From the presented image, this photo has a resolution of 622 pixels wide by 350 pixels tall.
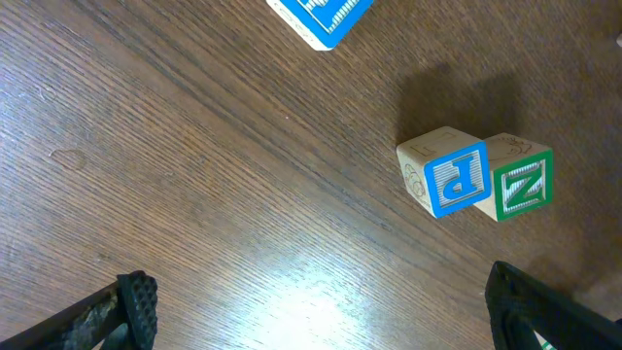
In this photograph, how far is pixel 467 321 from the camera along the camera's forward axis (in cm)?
22.1

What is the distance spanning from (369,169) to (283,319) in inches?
4.23

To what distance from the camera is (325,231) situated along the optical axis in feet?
0.579

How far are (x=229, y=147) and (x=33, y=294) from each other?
131mm

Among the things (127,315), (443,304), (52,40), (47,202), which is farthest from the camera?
(443,304)

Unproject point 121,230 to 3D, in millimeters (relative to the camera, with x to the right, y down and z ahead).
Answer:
(-96, 28, 159)

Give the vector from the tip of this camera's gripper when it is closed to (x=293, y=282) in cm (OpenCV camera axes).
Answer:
(-1.0, 2.9, 9.0)

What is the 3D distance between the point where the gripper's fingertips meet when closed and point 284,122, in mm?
83

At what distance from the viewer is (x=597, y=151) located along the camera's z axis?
185mm

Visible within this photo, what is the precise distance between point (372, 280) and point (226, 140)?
0.397ft

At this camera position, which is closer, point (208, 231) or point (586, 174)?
point (208, 231)

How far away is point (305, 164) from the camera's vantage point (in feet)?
0.527

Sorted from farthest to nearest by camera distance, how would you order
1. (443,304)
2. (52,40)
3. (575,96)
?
1. (443,304)
2. (575,96)
3. (52,40)

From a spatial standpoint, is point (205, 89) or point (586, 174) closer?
point (205, 89)

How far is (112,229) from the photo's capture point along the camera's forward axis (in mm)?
158

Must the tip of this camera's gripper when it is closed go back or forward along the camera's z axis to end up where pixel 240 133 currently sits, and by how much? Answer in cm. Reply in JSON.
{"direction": "forward", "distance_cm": 5.5}

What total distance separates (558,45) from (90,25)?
217 mm

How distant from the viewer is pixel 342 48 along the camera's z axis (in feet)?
0.471

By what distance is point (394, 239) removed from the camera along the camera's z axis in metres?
0.185

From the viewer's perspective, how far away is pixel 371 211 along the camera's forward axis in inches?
6.94

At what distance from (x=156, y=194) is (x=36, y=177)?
0.171ft

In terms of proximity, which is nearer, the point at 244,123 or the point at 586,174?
the point at 244,123

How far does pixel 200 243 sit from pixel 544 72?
0.661 ft

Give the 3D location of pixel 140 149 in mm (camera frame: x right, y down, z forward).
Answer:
(-79, -12, 146)

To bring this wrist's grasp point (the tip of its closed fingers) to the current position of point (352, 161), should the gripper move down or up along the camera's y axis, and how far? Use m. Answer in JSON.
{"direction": "up", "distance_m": 0.041}

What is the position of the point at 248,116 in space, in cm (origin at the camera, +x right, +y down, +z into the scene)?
(-2.9, -2.8, 14.8)

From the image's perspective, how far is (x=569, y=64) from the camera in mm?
163
